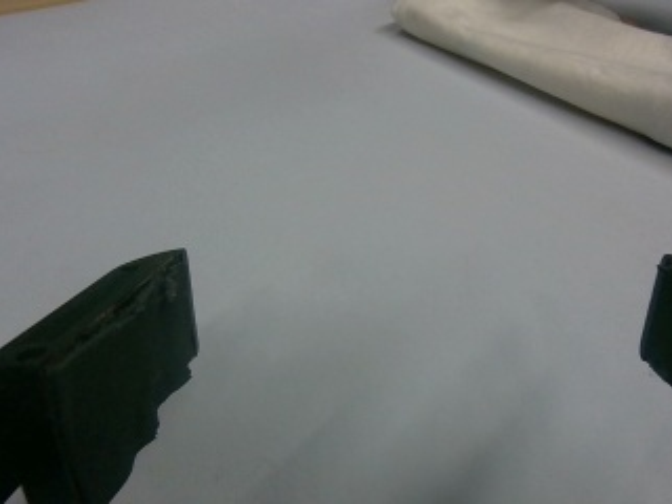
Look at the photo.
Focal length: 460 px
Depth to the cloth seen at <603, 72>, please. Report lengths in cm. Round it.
24
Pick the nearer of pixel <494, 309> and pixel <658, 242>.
pixel <494, 309>
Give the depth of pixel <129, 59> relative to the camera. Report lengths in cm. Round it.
26
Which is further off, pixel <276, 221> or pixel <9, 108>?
pixel <9, 108>
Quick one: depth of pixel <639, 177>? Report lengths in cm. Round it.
21
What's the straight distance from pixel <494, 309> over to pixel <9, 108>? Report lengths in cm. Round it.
24
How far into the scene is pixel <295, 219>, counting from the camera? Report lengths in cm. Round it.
18
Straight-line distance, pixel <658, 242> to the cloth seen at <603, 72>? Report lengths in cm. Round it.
11
